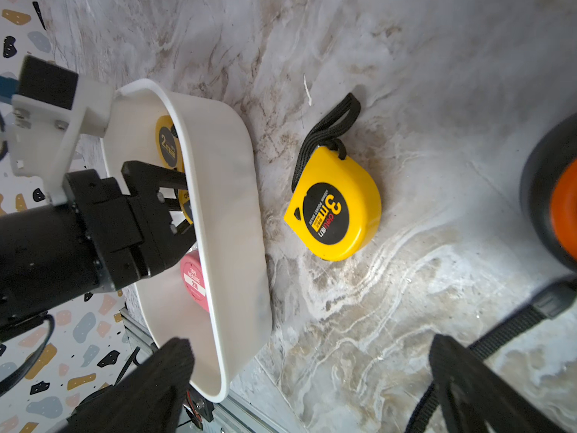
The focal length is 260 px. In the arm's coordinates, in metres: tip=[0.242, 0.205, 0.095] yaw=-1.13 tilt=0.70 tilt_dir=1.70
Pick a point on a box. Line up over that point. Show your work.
Box: pixel (229, 214)
Spot straight below the gripper: (398, 263)
Offset right in the image ≈ -0.112 m
Offset up in the image ≈ 0.018 m
Image right, in the arm's axes = (cos(yaw), sin(yaw)) = (cos(-1.13), sin(-1.13)) = (0.427, -0.904)
Image up, in the arm's axes = (-sin(yaw), cos(yaw)) = (0.904, 0.427)
Move = offset right × image right + offset up × image up = -0.112 × (0.427, -0.904) + 0.018 × (0.904, 0.427) = (-0.032, 0.109) m
Target = tip + move = (0.242, 0.205) + (-0.032, 0.109) = (0.210, 0.314) m
Length of the move = √((-0.032)² + 0.109²) = 0.114 m
Already lined up (within 0.02 m)? 0.114 ≥ 0.02, so no
